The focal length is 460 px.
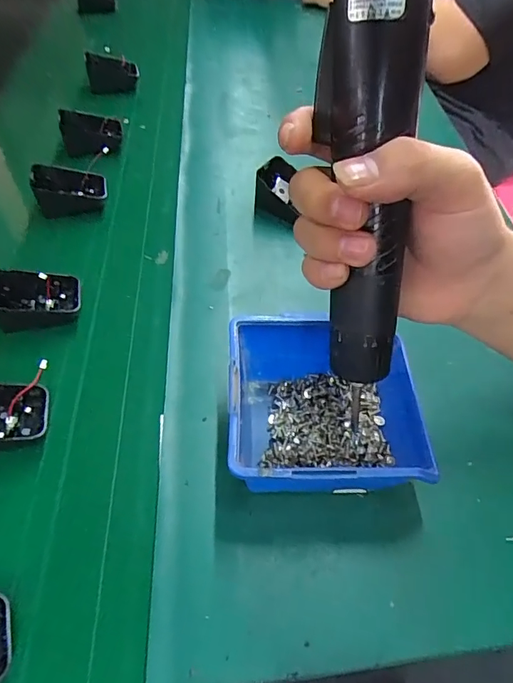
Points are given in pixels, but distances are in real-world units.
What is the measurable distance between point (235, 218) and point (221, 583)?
33.2 cm

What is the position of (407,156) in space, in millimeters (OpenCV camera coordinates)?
(57, -70, 176)

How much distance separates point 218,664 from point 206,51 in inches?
29.17

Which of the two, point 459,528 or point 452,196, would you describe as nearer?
point 452,196

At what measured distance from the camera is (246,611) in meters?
0.259

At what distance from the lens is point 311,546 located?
280mm

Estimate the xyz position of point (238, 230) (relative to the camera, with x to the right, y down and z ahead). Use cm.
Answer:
(-1.8, -11.0, 46.0)

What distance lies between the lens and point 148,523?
1.085 ft

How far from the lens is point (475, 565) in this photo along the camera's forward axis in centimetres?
27.8

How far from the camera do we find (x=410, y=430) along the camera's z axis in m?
0.294

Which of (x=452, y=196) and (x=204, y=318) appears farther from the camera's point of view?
(x=204, y=318)

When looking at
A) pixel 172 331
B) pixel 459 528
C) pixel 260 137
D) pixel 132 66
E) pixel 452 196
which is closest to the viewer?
pixel 452 196

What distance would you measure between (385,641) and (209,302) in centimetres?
26.9

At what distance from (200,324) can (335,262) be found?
0.193 metres

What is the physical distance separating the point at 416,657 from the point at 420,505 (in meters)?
0.083

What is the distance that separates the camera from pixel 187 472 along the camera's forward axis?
0.304 meters

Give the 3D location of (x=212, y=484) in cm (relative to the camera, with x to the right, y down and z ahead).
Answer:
(-2.8, 9.2, 29.6)

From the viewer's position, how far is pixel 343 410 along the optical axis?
12.73 inches

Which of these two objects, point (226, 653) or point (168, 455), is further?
point (168, 455)

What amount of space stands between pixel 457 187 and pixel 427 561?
0.713 feet

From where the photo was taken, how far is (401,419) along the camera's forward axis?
0.988 ft

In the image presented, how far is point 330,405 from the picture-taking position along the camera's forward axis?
0.327 m

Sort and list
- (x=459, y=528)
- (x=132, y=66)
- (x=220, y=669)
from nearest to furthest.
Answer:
1. (x=220, y=669)
2. (x=459, y=528)
3. (x=132, y=66)
